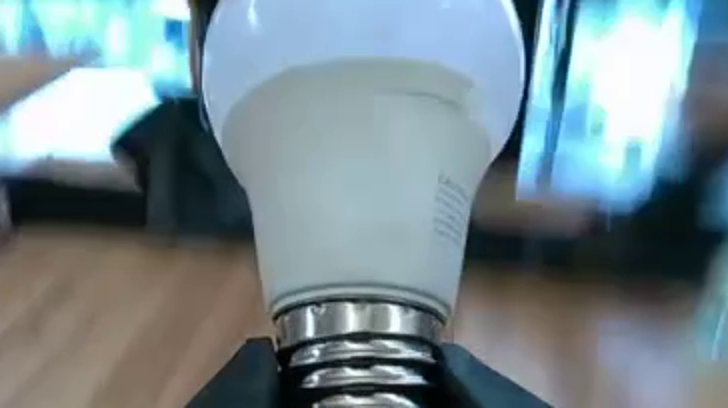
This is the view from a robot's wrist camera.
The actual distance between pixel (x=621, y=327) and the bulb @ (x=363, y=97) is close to 16.3 inches.
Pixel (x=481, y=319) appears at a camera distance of 18.2 inches.
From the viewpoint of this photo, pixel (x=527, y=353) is 16.9 inches away.
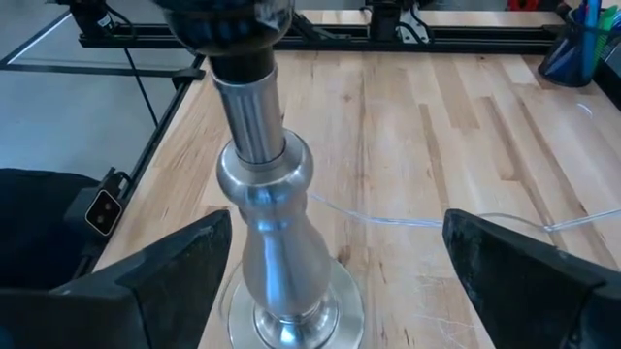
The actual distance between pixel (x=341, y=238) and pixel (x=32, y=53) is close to 116.6 inches.
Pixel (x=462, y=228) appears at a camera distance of 3.9 inches.
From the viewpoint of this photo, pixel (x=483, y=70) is 22.7 inches away.
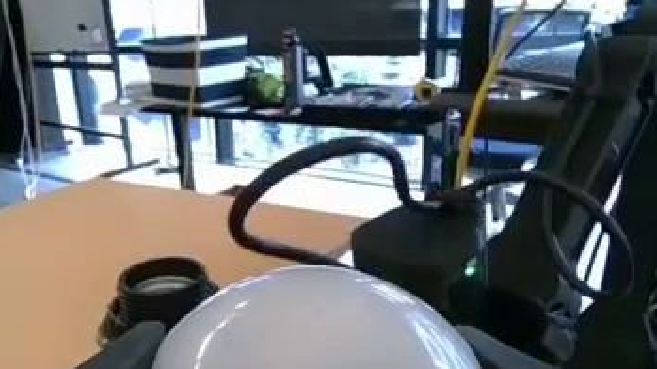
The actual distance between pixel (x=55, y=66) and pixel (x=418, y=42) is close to 101.1 inches.
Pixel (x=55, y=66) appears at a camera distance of 167.0 inches.
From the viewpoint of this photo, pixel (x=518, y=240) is 16.7 inches away.
